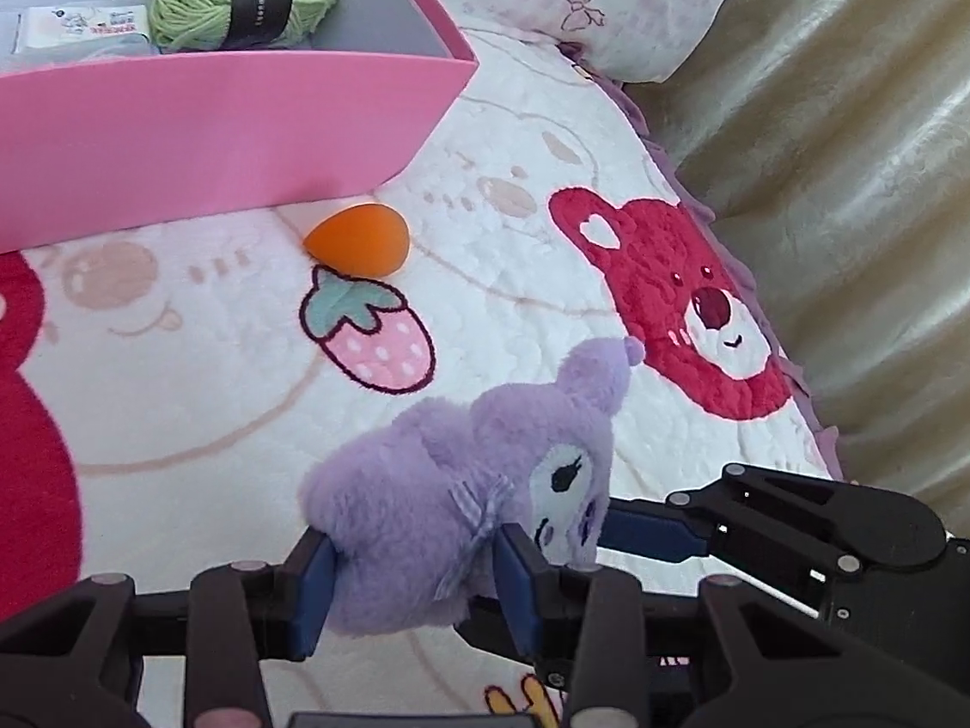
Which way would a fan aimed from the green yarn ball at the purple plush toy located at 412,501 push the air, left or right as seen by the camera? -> right
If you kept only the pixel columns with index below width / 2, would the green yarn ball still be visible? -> yes
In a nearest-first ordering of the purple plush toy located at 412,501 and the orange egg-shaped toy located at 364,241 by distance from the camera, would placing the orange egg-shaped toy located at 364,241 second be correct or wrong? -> correct
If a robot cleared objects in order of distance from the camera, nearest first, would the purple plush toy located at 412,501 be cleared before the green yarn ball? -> yes
